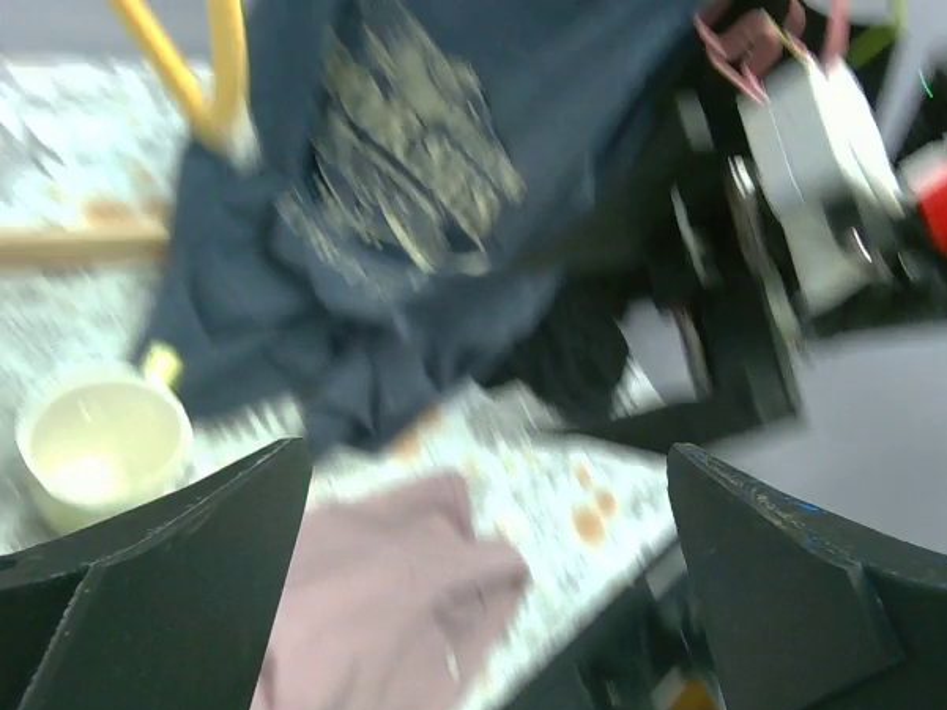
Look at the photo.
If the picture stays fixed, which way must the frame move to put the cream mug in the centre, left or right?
left

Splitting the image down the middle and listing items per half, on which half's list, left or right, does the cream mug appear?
left

